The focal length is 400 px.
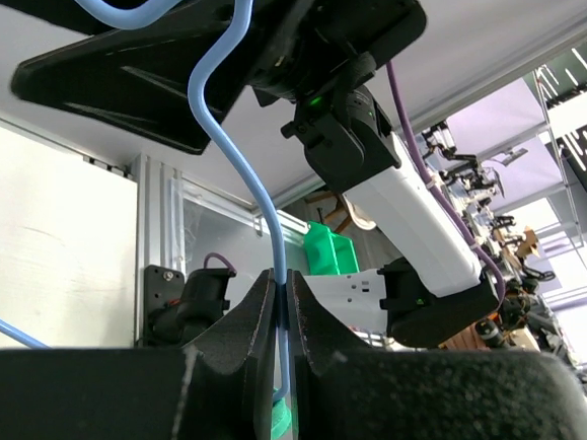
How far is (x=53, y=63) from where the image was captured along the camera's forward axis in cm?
13.7

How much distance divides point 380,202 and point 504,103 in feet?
11.311

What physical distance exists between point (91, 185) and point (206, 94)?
479 mm

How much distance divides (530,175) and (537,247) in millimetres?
1185

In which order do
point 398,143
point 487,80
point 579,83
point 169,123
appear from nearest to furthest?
point 169,123, point 398,143, point 487,80, point 579,83

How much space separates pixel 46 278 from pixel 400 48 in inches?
18.34

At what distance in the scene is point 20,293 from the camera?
444mm

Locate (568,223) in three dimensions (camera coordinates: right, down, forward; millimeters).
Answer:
(2984, 40, 4338)

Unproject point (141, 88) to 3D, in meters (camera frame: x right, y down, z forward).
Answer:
(-0.061, -0.053, 0.159)

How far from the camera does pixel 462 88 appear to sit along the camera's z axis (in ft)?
2.224

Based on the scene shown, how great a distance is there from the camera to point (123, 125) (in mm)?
166

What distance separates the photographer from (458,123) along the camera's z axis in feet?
10.819

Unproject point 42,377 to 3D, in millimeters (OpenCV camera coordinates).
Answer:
(-21, 13, 31)

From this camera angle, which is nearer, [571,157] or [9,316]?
[9,316]

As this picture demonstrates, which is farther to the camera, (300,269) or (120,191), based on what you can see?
(300,269)

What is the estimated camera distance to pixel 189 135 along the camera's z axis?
0.620 feet

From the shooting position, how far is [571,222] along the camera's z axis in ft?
14.232

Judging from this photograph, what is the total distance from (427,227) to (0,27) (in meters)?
0.539

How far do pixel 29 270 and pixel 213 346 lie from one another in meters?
0.491

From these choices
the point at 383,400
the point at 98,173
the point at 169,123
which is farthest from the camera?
the point at 98,173

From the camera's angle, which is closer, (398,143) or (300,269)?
(398,143)

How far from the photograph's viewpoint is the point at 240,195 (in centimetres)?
84.4

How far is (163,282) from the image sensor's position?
60.3 centimetres
